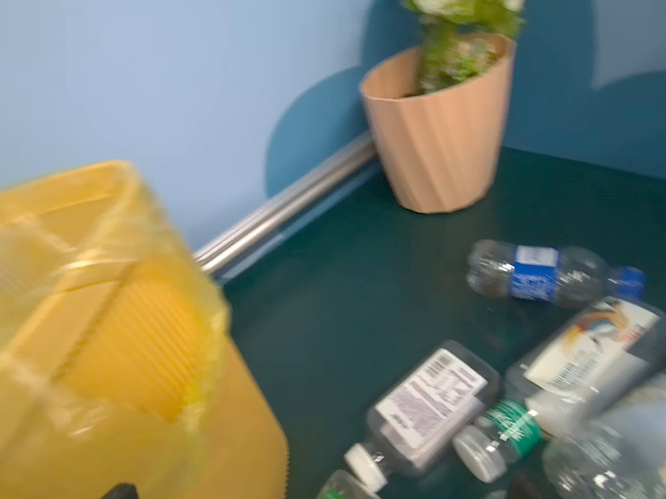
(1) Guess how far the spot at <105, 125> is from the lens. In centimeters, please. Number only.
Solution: 43
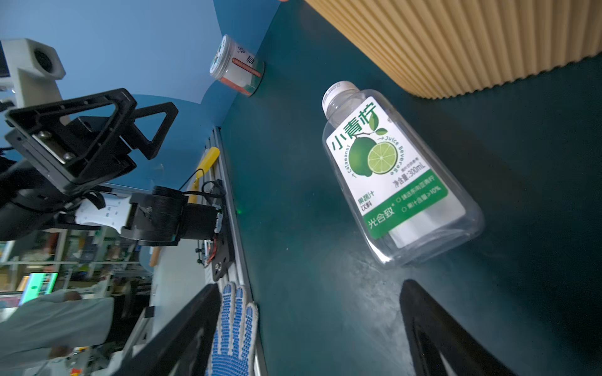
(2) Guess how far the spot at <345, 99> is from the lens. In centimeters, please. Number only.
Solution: 18
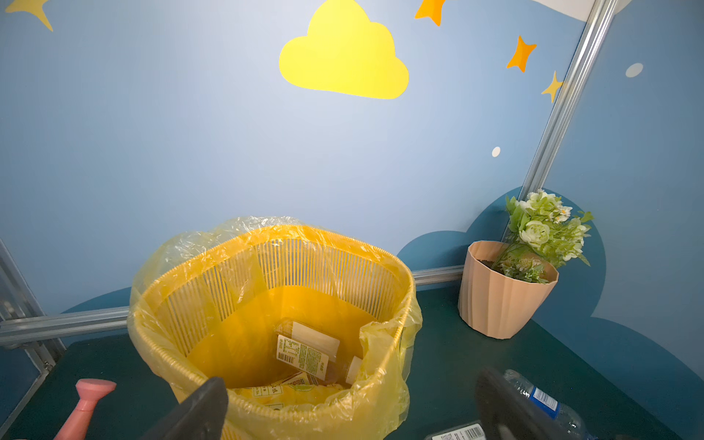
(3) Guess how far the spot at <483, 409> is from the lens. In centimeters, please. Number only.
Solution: 9
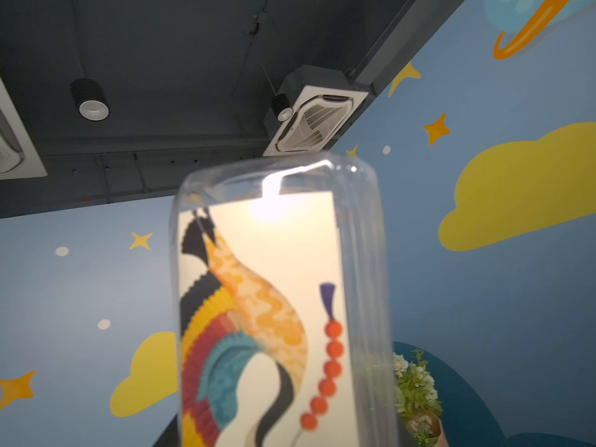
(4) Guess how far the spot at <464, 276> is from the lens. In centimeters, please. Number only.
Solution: 60
